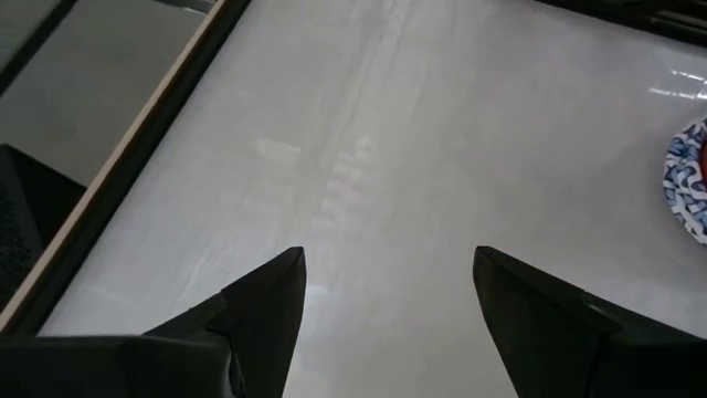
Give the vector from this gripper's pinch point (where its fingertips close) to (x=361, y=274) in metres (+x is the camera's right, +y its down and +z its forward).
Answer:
(-0.005, 0.057, 0.265)

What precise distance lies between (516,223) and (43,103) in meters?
1.755

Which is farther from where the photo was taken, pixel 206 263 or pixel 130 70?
pixel 130 70

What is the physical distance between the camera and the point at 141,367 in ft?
0.126

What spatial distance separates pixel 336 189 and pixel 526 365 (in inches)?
13.28

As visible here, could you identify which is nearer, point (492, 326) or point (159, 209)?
point (492, 326)

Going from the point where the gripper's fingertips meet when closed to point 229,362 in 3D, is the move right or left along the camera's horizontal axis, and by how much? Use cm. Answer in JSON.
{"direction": "left", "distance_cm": 3.1}

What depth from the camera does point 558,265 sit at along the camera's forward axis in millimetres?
384

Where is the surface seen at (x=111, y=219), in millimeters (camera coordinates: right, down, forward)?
(-268, 19, 386)

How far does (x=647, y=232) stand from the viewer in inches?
15.75

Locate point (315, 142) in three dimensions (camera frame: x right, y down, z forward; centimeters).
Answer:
(-4.9, -7.1, 42.6)

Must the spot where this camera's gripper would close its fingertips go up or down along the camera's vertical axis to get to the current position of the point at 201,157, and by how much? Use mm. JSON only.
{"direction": "up", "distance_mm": 71}

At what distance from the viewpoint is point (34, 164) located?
2.574ft

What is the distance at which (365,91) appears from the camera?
1.485ft

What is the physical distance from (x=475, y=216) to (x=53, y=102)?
169.2 centimetres

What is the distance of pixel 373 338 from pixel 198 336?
1.041 ft

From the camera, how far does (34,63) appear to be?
1442 mm

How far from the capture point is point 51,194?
777mm

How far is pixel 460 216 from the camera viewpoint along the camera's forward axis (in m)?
0.401

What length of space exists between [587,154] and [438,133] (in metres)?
0.184

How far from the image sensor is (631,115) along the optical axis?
453 millimetres

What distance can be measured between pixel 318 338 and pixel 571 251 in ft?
0.945

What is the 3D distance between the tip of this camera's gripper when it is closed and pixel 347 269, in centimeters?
27.3

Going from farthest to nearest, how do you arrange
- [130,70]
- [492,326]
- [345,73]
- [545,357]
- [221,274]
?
1. [130,70]
2. [345,73]
3. [221,274]
4. [492,326]
5. [545,357]

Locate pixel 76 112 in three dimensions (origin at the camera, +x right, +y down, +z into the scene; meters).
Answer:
(-1.086, -0.348, 1.370)

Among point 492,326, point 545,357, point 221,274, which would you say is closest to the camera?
point 545,357

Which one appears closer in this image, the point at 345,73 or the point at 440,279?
the point at 440,279
